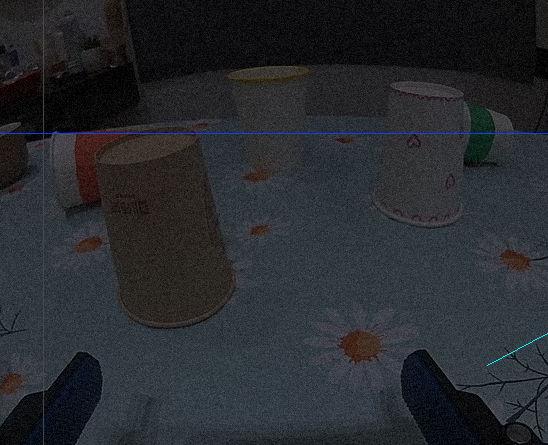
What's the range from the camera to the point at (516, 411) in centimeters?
12.3
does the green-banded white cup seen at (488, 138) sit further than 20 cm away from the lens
Yes.
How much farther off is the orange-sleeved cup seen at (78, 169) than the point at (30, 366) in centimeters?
12.3
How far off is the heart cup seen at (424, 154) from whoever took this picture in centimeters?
23.1
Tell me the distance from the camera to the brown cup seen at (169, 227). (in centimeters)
16.3
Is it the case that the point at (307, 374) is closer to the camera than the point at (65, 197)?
Yes.
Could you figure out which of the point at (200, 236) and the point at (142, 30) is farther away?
point at (142, 30)
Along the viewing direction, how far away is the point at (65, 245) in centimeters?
25.9
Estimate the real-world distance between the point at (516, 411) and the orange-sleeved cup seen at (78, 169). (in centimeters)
33.7
